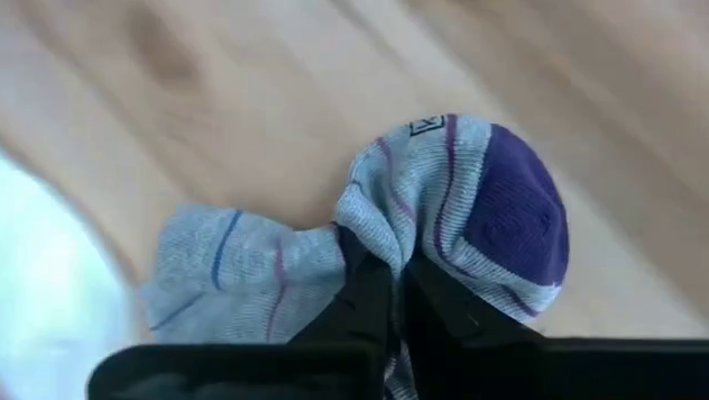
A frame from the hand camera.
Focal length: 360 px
Query: How far is the spot at pixel 403,157 from me, looking through this camera? Use millimeters. Answer in a sentence.
Result: The depth at the spot at pixel 403,157 is 96 mm.
Query: Kindly provide the distance between the spot at pixel 221,261 and the spot at pixel 395,21. Use millimeters. Answer in a sentence.
Result: The 3D distance between the spot at pixel 221,261 and the spot at pixel 395,21 comes to 84 mm.
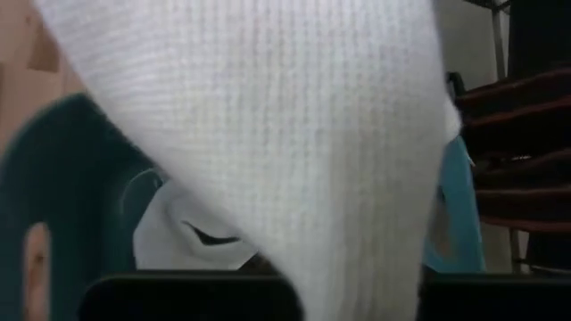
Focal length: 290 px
Query: How far is the spot at pixel 219,159 from me, looking through this camera? Use millimeters. Answer in a sentence.
Result: The depth at the spot at pixel 219,159 is 62 mm.
Query: Kindly provide the distance between the spot at pixel 376,82 and the spot at pixel 166,30. Use millimeters. Answer in a sentence.
Result: The 3D distance between the spot at pixel 376,82 and the spot at pixel 166,30 comes to 46 mm.
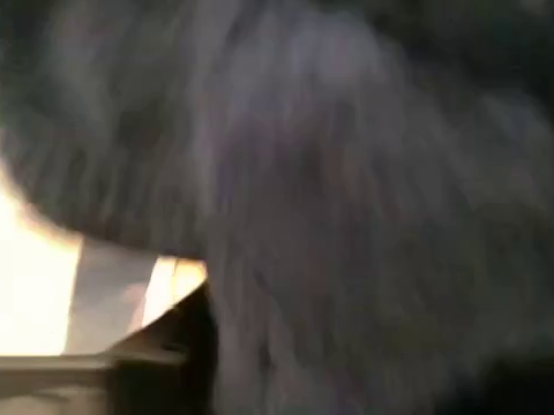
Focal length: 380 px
Query: How far is the spot at pixel 149,374 from me, looking through this camera? Use millimeters. Answer in a sentence.
Result: The depth at the spot at pixel 149,374 is 46 mm.
Query: Kindly provide the distance between the spot at pixel 76,376 and the spot at pixel 204,316. Use millimeters. Answer in a sentence.
Result: The 3D distance between the spot at pixel 76,376 and the spot at pixel 204,316 comes to 36 mm.
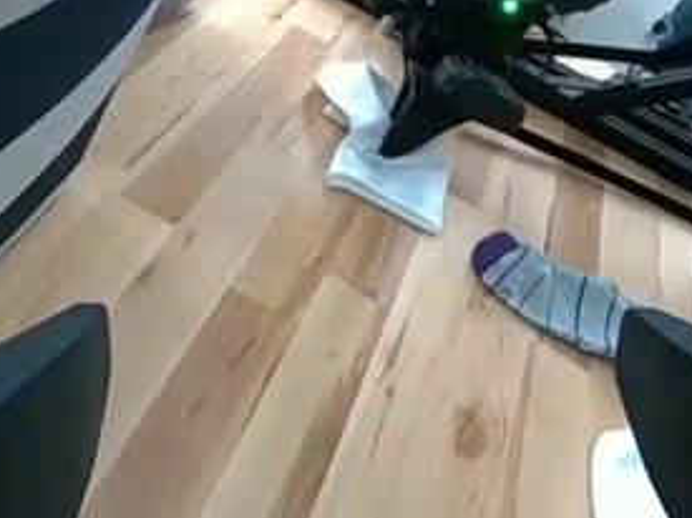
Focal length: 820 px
Query: How far is the spot at pixel 79,162 from me, looking through this camera? Use millimeters. Answer in a sentence.
Result: The depth at the spot at pixel 79,162 is 435 mm.
Query: Kindly provide the distance between the spot at pixel 79,162 and the spot at pixel 562,46. Use millimeters. Answer in a sentence.
Result: The 3D distance between the spot at pixel 79,162 and the spot at pixel 562,46 comes to 478 mm.
